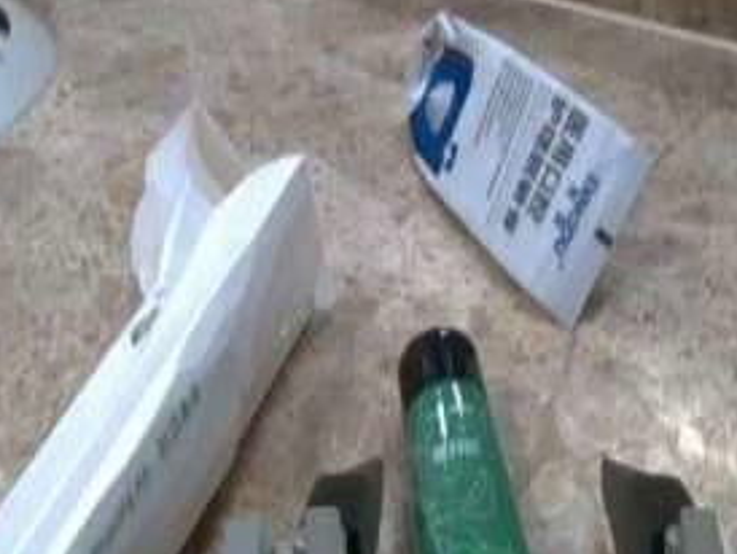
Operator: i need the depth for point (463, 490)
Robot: The distance from the camera to point (463, 490) is 21.3 cm.
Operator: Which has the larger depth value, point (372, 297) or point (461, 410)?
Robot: Comparing how far point (372, 297) and point (461, 410) are from the camera, the farther is point (372, 297).
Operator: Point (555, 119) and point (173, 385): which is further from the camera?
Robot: Of point (555, 119) and point (173, 385), the one sitting further away is point (555, 119).
